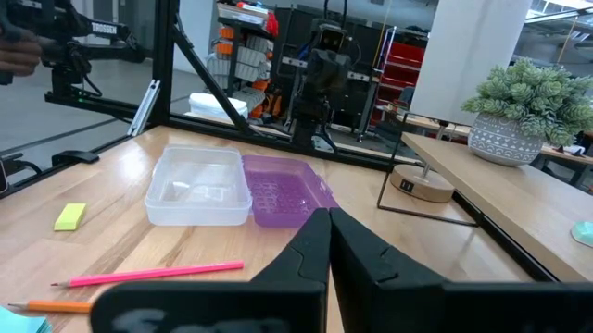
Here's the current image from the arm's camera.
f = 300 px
Which of left or right would make the claim 'the orange pencil at [35, 305] isn't on the gripper's ___' the truth, judging by the camera view?
=> Right
Camera's-eye view: which sideways move, right or left, would carry the gripper clear of the pink pencil at [99, 278]?
=> Right
